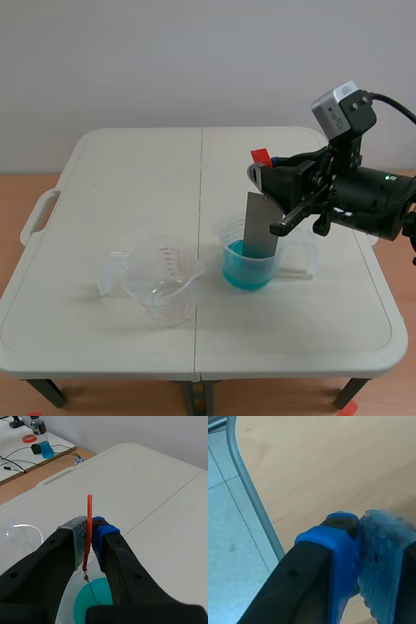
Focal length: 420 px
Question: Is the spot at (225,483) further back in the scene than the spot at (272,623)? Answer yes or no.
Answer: yes

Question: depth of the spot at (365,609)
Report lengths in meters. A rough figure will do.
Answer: About 0.35 m.

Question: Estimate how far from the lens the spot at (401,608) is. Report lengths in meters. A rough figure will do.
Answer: Close to 0.11 m.

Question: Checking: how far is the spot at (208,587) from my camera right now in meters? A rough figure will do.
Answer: I'd estimate 1.16 m.

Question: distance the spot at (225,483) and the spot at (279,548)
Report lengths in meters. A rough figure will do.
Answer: It's about 0.79 m.

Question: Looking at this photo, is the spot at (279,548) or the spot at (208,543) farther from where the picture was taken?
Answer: the spot at (208,543)

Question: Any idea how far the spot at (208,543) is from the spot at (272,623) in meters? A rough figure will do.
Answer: They're about 1.10 m apart.

